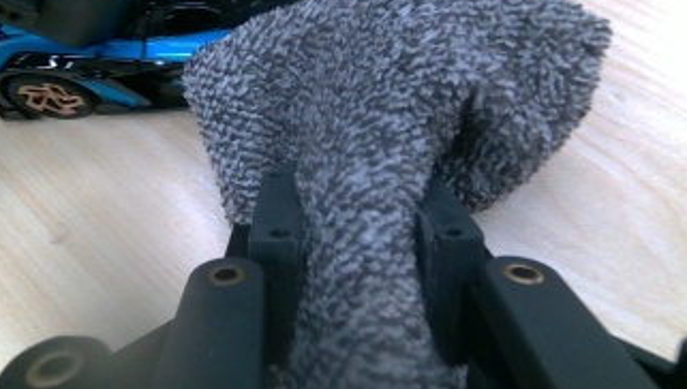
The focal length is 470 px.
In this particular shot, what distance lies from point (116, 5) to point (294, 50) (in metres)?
0.05

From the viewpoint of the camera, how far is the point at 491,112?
7.6 cm

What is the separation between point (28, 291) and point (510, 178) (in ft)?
0.40

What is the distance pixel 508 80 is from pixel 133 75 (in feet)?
0.31

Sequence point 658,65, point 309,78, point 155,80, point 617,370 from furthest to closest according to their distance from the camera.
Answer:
point 658,65, point 155,80, point 309,78, point 617,370

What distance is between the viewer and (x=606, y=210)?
127mm

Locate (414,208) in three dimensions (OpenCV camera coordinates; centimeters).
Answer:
(1.1, 0.2, 7.4)

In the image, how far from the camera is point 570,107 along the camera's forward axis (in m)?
0.08

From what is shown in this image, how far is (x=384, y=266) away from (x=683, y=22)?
5.68 inches

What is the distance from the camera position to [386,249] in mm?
68

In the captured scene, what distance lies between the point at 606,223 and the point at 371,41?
0.285ft

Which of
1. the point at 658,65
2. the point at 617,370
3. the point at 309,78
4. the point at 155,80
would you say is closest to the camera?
the point at 617,370

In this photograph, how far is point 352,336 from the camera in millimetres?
64

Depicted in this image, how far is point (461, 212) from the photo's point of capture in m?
0.08

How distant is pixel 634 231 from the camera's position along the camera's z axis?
0.13 m

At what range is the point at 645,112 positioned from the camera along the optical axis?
0.14m

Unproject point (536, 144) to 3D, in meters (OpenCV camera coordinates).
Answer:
(0.032, -0.009, 0.081)

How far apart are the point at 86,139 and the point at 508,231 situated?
0.403 feet

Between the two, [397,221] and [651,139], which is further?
[651,139]

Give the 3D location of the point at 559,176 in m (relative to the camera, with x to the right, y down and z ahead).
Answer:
(0.058, -0.005, 0.131)

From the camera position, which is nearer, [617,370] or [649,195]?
[617,370]

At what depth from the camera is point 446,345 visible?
0.07m

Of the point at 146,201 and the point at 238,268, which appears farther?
the point at 146,201
